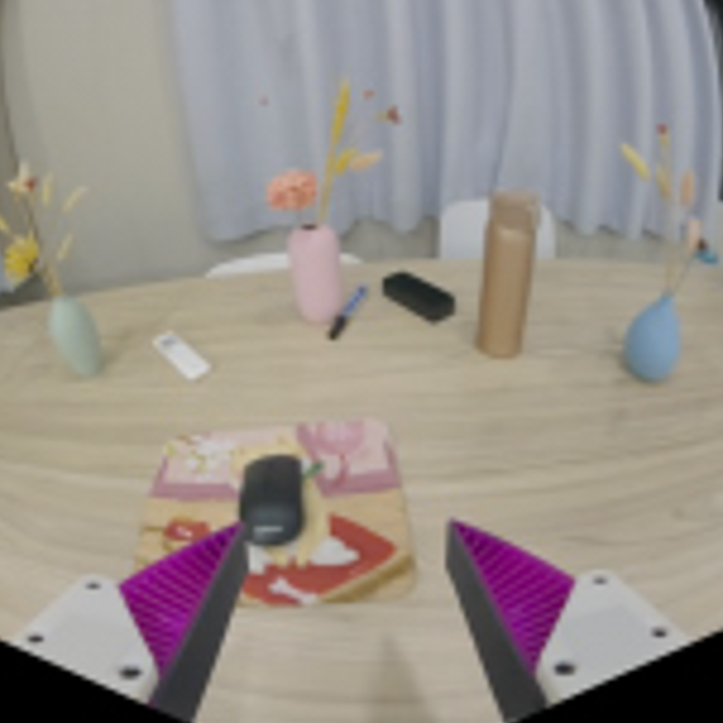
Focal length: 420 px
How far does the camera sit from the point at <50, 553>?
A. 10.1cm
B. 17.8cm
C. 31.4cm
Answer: C
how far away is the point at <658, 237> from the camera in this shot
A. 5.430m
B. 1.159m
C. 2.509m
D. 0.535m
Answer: B
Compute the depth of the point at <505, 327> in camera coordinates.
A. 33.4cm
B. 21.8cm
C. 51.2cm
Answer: C
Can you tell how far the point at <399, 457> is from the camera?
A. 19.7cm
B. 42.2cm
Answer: B
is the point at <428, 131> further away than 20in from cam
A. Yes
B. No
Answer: A
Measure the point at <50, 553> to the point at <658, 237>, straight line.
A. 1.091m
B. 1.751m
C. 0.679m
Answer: B
